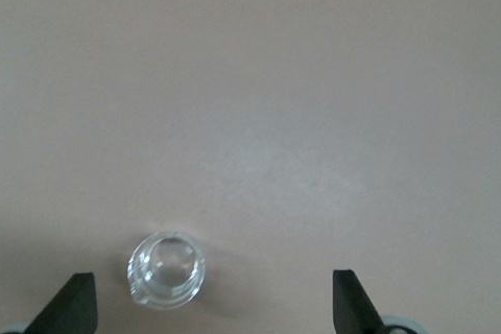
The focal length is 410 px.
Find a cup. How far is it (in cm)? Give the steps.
Position in the image: (166, 269)
Endpoints: (126, 270), (205, 270)
Apparent size = 205 − 126 = 79 px
True size ≈ 6.2 cm
Depth = focal length × true size ÷ apparent size = 410 × 6.2 ÷ 79 = 32.2 cm
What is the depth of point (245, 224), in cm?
33.5
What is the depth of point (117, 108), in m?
0.34
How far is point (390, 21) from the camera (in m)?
0.38
